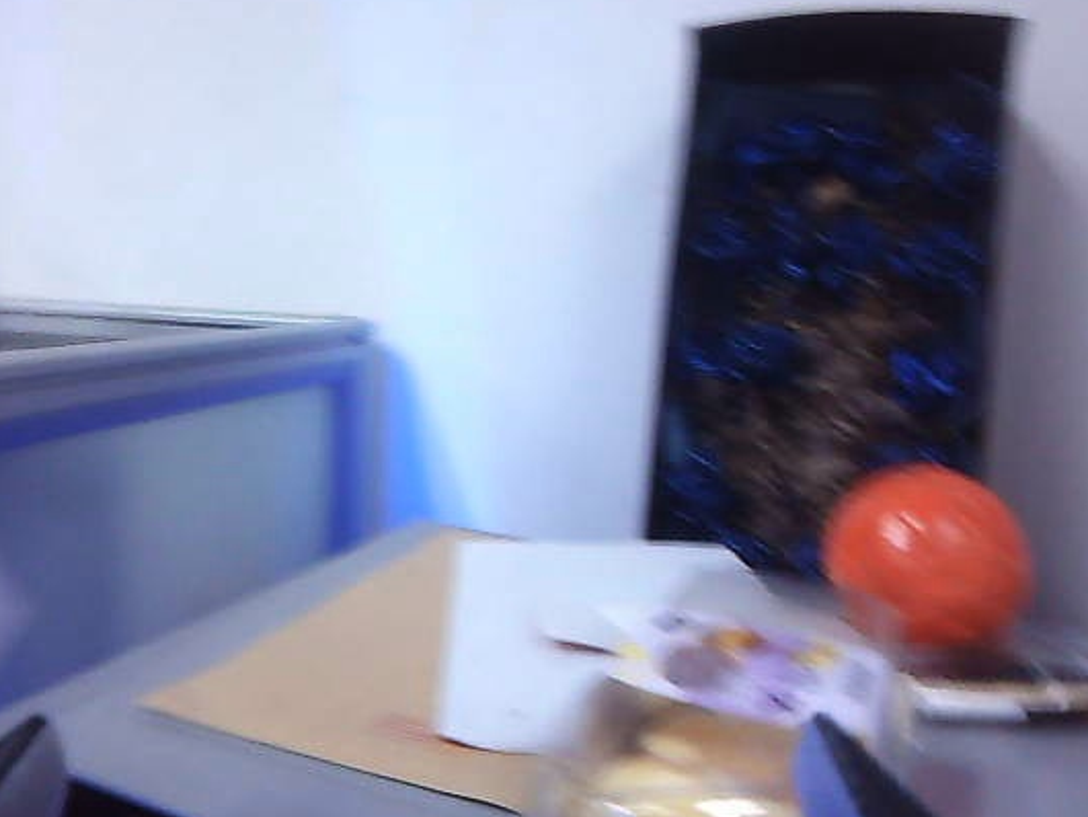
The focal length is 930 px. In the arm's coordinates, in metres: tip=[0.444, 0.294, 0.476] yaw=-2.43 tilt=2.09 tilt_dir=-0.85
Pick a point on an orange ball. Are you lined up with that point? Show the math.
Orange ball: pixel (926, 551)
Spot straight below the gripper: below the image
Gap right in the image ≈ 0.165 m
Gap up in the image ≈ 0.272 m
Image right, in the arm's axes = (cos(yaw), sin(yaw)) = (cos(-2.43), sin(-2.43)) = (-0.757, -0.653)
Image up, in the arm's axes = (-sin(yaw), cos(yaw)) = (0.653, -0.757)
Move = gap right × image right + gap up × image up = 0.165 × (-0.757, -0.653) + 0.272 × (0.653, -0.757) = (0.053, -0.314) m
Goal = tip + move = (0.444, 0.294) + (0.053, -0.314) = (0.497, -0.020) m
Distance to move = √(0.053² + (-0.314)²) = 0.318 m
Lined up (within 0.02 m)? 0.318 ≥ 0.02, so no
